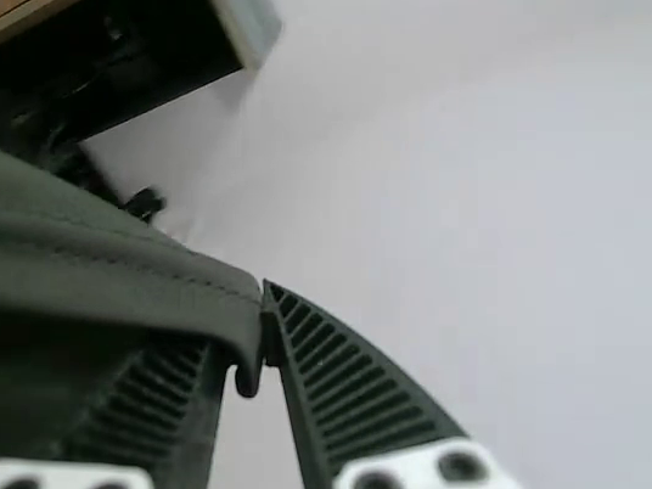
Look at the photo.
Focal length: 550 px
What's the camera depth reading for the white backdrop near (498, 179) (cm)? Tell me briefly. -> Close to 75.4 cm.
Roughly how far is the white backdrop near (498, 179) from the point at (634, 10) in the actual scene (cm)? Tell me briefly. -> Looks like 29.6 cm.
Let me know the depth of the point at (639, 149). Answer in cm. Answer in a sentence. -> The point at (639, 149) sits about 68.6 cm away.
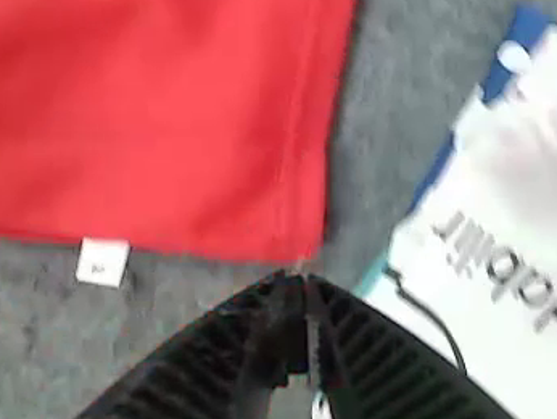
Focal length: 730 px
What's the camera depth reading for the blue garment near (520, 41) (cm)? Tell me briefly. -> Close to 27.5 cm.
Roughly how far is the point at (475, 189) from the blue garment near (520, 41) in the actual scene (cm)? Tell me briefly. -> Looks like 6.9 cm.
Let me know the depth of the point at (240, 105). Answer in cm. Answer in a sentence. -> The point at (240, 105) sits about 26.6 cm away.
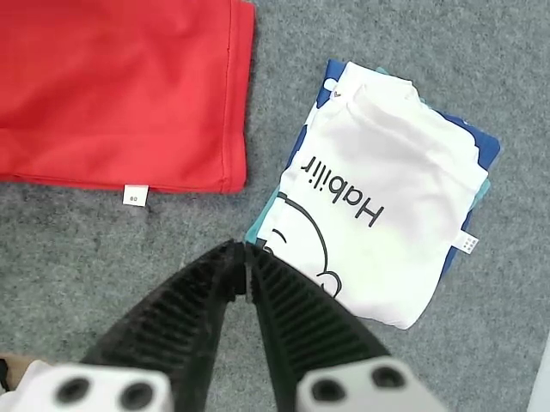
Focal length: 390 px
What's the camera depth reading for the white shirt near (378, 215) (cm)? Tell me briefly. -> Close to 29.6 cm.
Roughly how far is the point at (146, 74) from the white shirt near (378, 215) in the actual scene (cm)? Tell me briefly. -> Looks like 19.6 cm.
Let me know the depth of the point at (45, 163). Answer in cm. Answer in a sentence. -> The point at (45, 163) sits about 25.0 cm away.
